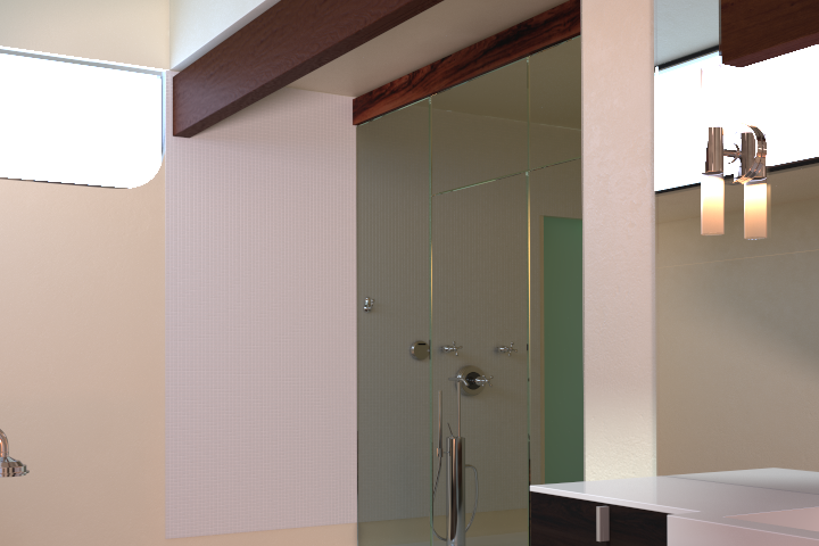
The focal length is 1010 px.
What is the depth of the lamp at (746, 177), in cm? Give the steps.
Opposite edges: (747, 125), (747, 239)
Real size ≈ 22.5 cm
Apparent size = 239 - 125 = 114 px
Depth = focal length · real size / apparent size = 1010 · 22.5 / 114 = 199.3 cm
